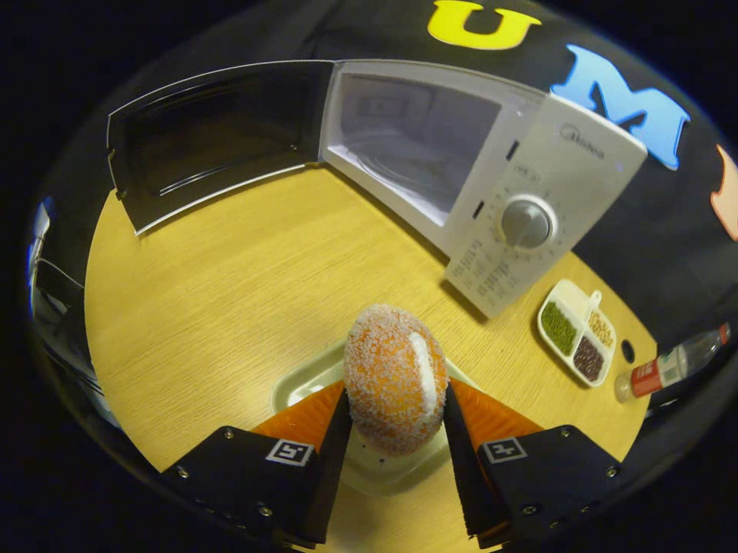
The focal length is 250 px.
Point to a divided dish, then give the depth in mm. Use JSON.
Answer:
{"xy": [577, 335], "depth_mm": 229}

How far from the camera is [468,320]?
0.23 metres

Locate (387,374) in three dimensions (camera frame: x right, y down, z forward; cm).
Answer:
(0.8, 5.2, 10.6)

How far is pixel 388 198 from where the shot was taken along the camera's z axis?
303mm

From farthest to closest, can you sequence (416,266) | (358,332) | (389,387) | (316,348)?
(416,266) → (316,348) → (358,332) → (389,387)

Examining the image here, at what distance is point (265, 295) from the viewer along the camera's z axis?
0.719 ft

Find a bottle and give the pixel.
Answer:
[670, 365]

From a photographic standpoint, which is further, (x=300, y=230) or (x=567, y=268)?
(x=567, y=268)

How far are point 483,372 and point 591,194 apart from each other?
19.3cm

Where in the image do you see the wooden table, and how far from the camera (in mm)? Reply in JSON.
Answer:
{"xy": [225, 293], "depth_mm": 213}

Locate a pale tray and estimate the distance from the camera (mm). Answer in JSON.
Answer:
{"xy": [310, 382], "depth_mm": 176}

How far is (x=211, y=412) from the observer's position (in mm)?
140

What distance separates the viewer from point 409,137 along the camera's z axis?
0.41m

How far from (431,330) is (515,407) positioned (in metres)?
0.12

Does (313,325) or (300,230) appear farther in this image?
(300,230)

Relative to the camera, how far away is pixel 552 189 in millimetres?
119

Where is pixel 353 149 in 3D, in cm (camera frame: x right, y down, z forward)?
(-3.1, -23.6, 35.3)

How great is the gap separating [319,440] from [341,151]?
1.325 feet

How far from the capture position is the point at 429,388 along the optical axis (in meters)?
0.10

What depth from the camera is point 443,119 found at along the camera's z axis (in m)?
0.38

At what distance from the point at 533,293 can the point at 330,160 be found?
0.38 metres
